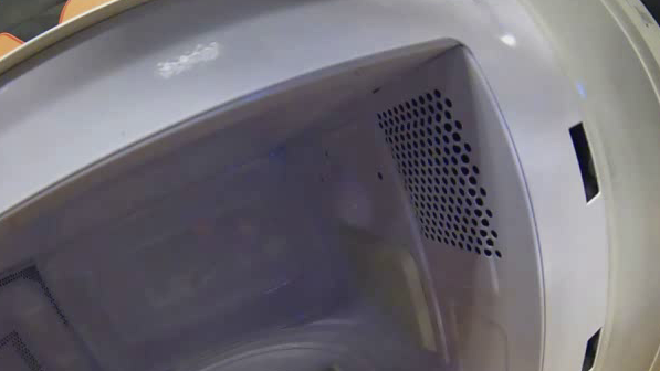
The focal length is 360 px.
[request] Are the camera and the point at 481,290 separated by more than 30 cm?
Options: Yes | No
[reply] No
[request] Compare the depth of the point at 394,125 and the point at 420,263. Which is farther?
Options: the point at 420,263 | the point at 394,125
[reply] the point at 420,263
[request] Estimate depth: the point at 429,287.
Options: 16.1 cm | 51.3 cm | 28.7 cm | 91.8 cm
[reply] 16.1 cm
[request] Checking: how far is the point at 426,219 from my camera right now?
Options: 14.1 cm | 84.0 cm | 46.3 cm | 25.5 cm
[reply] 14.1 cm
[request] Camera distance of the point at 411,273?
Options: 4.8 cm | 2.5 cm | 17.6 cm | 9.2 cm
[reply] 17.6 cm
[request] What depth would a depth sensor at the camera report for the point at 465,262?
Options: 40.4 cm | 22.2 cm | 73.5 cm | 12.2 cm
[reply] 12.2 cm
